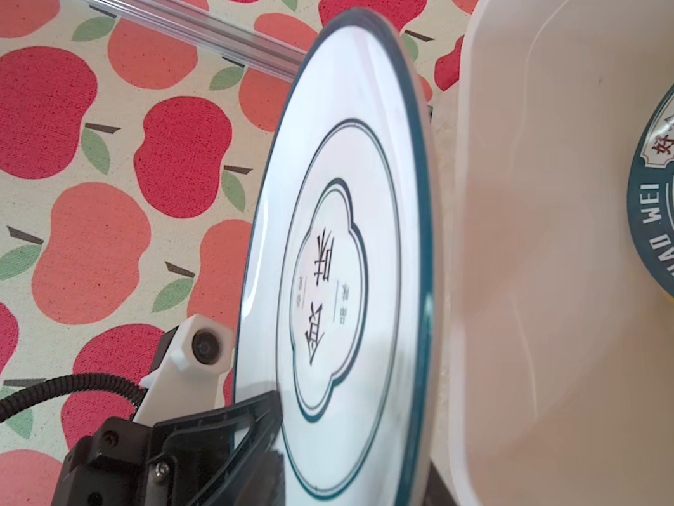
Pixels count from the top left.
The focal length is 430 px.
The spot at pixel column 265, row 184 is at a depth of 21.2 centimeters.
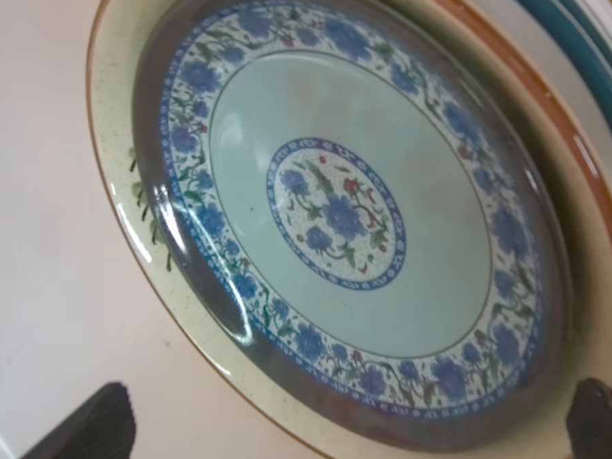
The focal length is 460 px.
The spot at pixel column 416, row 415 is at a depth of 16.6 centimeters.
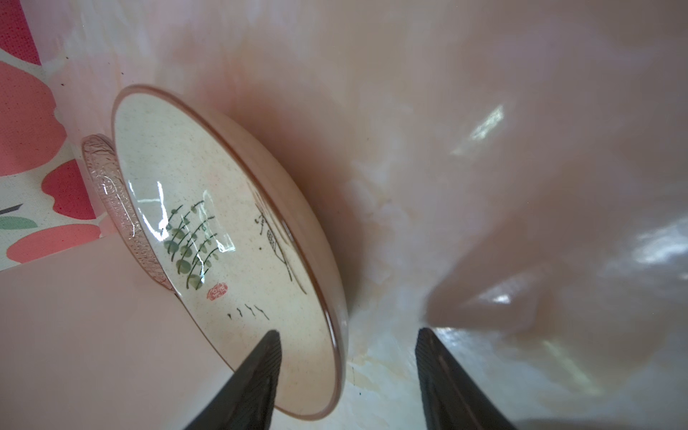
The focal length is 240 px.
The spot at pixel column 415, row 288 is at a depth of 9.8 centimeters.
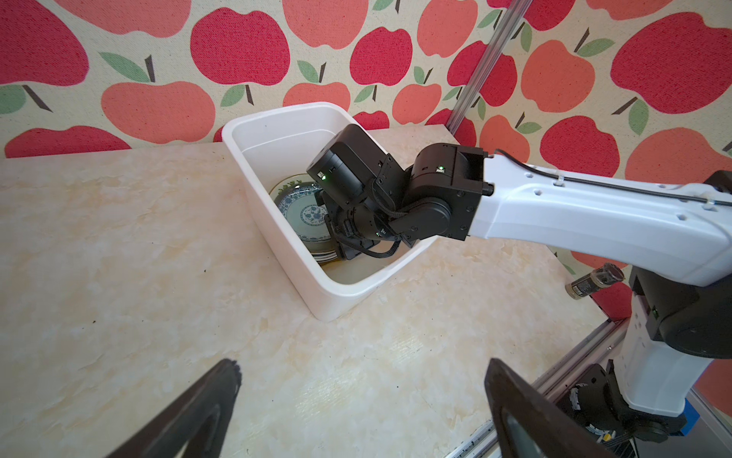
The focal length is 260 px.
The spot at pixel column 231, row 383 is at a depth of 9.0 centimeters.
